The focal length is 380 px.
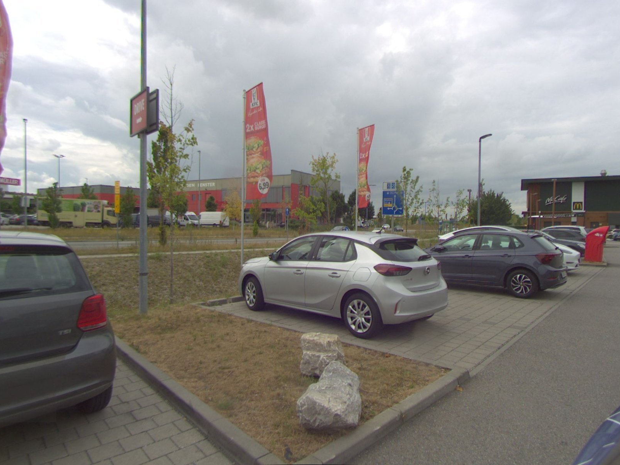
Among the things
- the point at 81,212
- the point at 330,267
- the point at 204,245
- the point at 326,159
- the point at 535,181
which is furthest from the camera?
the point at 535,181

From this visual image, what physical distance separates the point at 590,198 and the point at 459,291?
2646 inches

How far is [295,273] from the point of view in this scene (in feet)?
20.7

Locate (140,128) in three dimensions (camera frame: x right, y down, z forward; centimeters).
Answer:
(-290, -171, 655)

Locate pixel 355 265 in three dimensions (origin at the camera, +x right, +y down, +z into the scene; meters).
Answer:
(0.64, 0.45, 5.49)

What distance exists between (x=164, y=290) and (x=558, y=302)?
1170 cm

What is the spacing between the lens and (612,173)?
5876 centimetres

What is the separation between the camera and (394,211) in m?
41.0

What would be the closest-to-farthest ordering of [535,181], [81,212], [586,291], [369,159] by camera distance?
1. [586,291]
2. [369,159]
3. [81,212]
4. [535,181]

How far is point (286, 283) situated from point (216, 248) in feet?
50.8

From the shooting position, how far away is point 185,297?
1362cm

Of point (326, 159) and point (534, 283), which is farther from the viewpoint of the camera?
point (326, 159)

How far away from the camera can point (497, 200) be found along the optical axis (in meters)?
53.8

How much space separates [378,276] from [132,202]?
4563 centimetres

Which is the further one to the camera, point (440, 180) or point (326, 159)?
point (440, 180)

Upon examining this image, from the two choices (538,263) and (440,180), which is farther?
(440,180)

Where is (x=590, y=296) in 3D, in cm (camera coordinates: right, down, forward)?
(605, 133, 831)

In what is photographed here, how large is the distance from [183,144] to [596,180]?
70.5 m

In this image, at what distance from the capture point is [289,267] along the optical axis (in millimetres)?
6386

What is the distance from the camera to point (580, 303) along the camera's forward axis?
24.6 ft

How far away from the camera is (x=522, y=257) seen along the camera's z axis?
8.47 metres

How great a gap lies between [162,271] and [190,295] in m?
1.58

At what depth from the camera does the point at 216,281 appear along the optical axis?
49.8ft
